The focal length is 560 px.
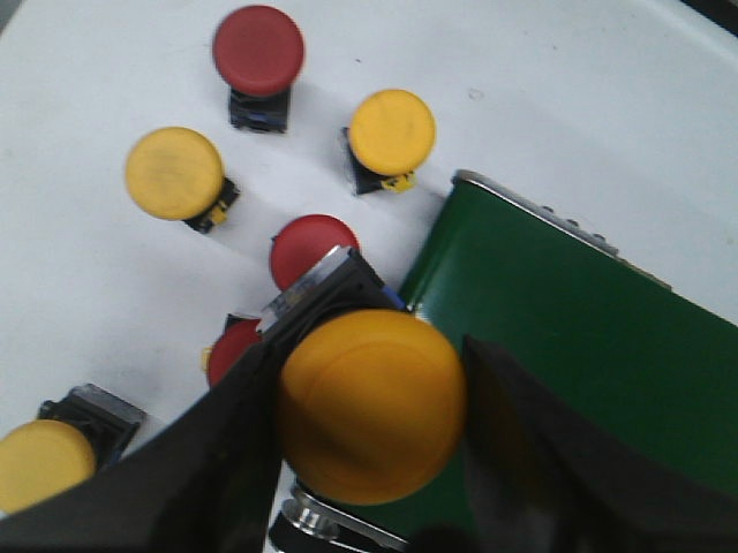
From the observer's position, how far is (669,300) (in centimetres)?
26.2

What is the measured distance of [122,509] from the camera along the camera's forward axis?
6.2 centimetres

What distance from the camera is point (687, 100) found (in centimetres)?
34.7

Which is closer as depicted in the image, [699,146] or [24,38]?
[24,38]

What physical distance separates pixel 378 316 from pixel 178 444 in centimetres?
4.8

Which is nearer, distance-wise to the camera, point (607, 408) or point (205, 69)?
point (607, 408)

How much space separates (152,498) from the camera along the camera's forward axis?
6.4cm

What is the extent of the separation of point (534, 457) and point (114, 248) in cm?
26.7

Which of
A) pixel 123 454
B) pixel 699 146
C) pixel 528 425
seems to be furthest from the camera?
pixel 699 146

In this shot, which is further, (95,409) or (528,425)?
(95,409)

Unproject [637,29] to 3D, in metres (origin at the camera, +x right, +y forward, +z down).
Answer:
(0.161, 0.344, -0.134)

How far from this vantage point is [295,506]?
9.49 inches

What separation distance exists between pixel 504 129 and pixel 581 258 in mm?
105

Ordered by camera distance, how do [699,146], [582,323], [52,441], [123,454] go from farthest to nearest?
[699,146], [123,454], [582,323], [52,441]

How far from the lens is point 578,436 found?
0.267ft

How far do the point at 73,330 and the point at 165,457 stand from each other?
0.251 meters

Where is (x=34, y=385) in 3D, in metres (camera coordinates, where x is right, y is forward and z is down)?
(-0.169, 0.287, 0.068)

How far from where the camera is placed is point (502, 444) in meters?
0.097

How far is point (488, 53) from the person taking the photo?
0.330 m

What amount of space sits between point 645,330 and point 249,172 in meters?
0.212

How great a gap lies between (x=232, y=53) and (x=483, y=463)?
7.56 inches

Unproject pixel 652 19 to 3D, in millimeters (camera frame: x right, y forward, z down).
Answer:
(171, 346, -141)

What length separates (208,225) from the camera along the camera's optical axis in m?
0.277
